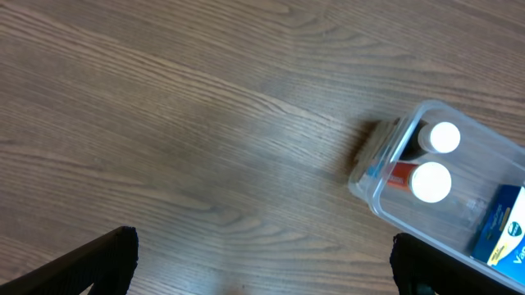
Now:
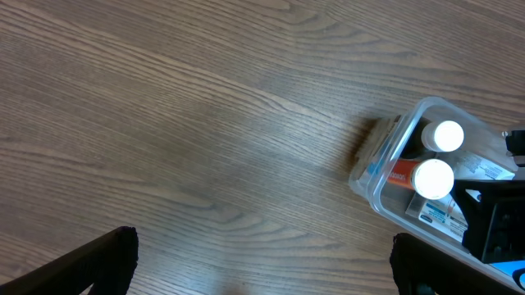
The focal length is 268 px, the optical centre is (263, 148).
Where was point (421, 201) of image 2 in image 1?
[419, 203]
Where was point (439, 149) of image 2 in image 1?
[435, 150]
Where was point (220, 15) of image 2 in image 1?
[220, 19]
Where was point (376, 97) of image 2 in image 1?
[375, 100]
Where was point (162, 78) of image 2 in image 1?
[162, 81]
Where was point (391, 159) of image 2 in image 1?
[391, 162]
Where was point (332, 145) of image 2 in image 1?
[332, 147]
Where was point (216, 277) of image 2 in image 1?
[216, 280]
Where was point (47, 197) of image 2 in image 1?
[47, 199]
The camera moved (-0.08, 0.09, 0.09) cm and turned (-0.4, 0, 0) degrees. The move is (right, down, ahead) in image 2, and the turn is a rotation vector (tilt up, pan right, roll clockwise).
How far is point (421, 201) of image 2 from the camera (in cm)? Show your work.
Same point in image 1: (419, 203)
Lens distortion: small
With the camera's turn undone = (419, 203) rotated by (0.4, 0, 0) degrees = (419, 201)
Parallax in x = 419 - 421 = -2 px, too small to triangulate
Estimated depth ≈ 35.8 cm
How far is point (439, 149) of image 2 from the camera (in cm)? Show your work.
Same point in image 1: (435, 150)
Lens distortion: small
With the camera's turn undone = (435, 150) rotated by (0.4, 0, 0) degrees = (435, 148)
Parallax in x = 435 - 439 = -4 px, too small to triangulate
Estimated depth ≈ 24.9 cm
